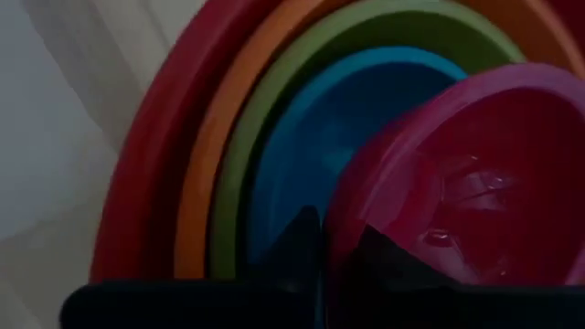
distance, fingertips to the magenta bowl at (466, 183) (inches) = 3
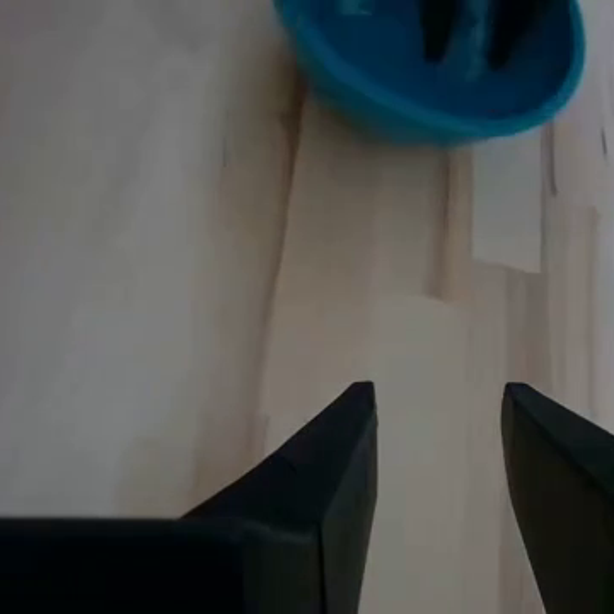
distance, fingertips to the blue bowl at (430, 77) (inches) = 9
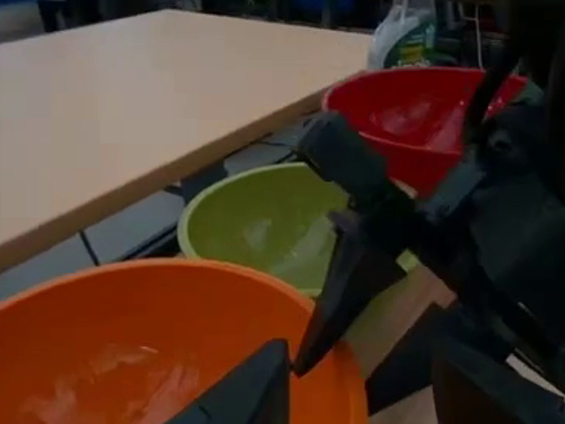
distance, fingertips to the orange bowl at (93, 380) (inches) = 9
